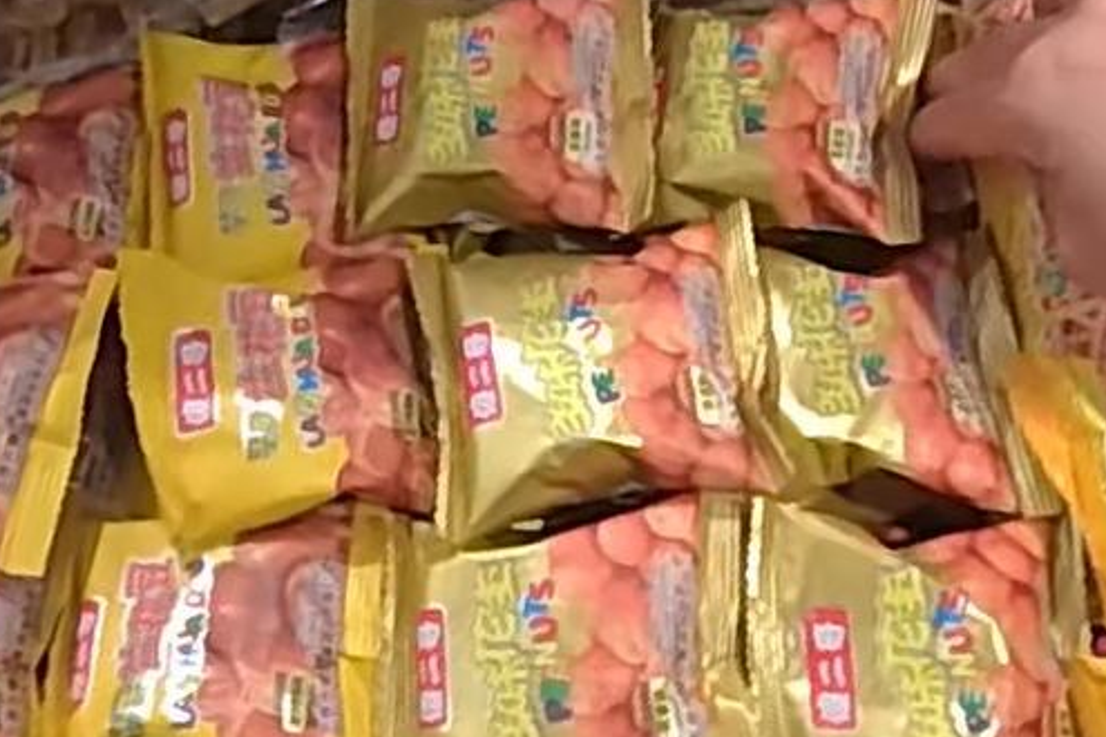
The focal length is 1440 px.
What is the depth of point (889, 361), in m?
0.39
